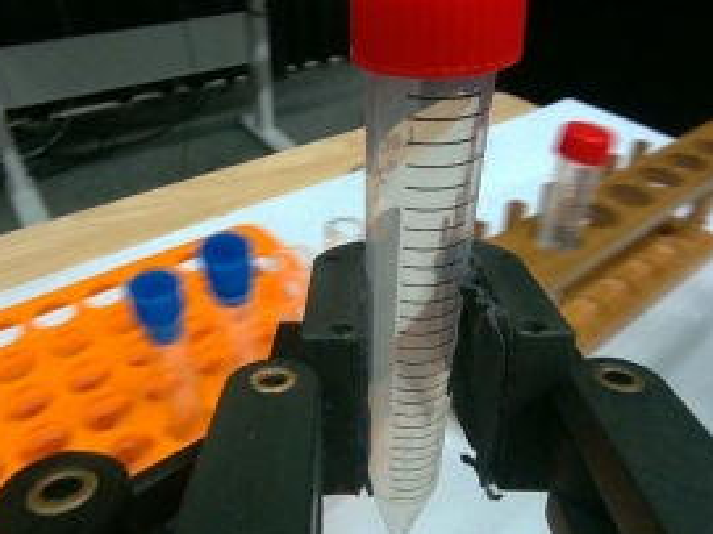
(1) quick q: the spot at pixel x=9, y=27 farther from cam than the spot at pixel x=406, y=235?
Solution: Yep
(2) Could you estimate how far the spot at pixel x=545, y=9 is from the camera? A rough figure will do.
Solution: It's about 1234 millimetres away.
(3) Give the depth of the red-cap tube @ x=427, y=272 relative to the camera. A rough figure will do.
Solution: Somewhere near 75 millimetres.
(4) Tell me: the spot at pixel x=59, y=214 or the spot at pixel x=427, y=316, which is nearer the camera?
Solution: The closer one is the spot at pixel x=427, y=316.
